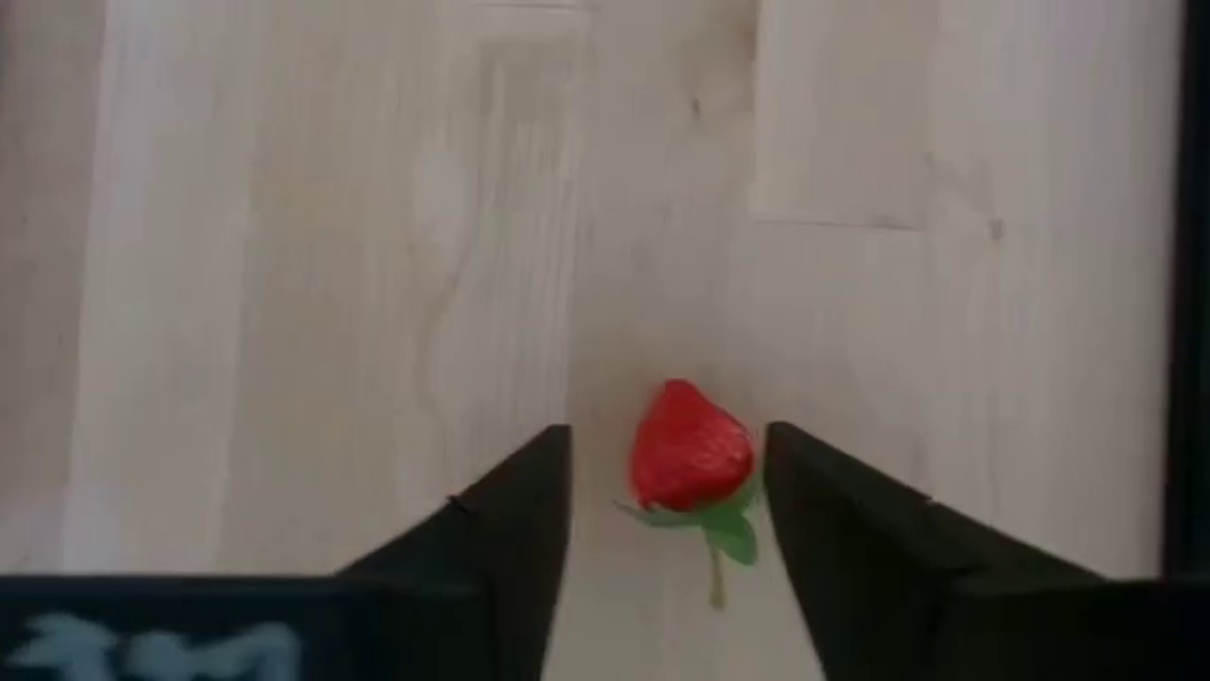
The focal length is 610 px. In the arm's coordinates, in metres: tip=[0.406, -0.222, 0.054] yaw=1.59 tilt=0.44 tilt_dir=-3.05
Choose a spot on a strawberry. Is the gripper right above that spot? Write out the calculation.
Strawberry: at (694, 479)
Spot straight below the gripper: (657, 437)
Error right in the picture ≈ 0.008 m
Error up in the picture ≈ -0.009 m
Picture right, in the arm's axes = (cos(yaw), sin(yaw)) = (cos(1.59), sin(1.59)) = (-0.019, 1.000)
Picture up, in the arm's axes = (-sin(yaw), cos(yaw)) = (-1.000, -0.019)
Move = error right * picture right + error up * picture up = 0.008 * (-0.019, 1.000) + (-0.009) * (-1.000, -0.019) = (0.009, 0.008) m
New position = tip + move = (0.406, -0.222) + (0.009, 0.008) = (0.415, -0.214) m
Length of the move = sqrt(0.009^2 + 0.008^2) = 0.012 m
Lined up (within 0.02 m)? 0.012 < 0.02, so yes
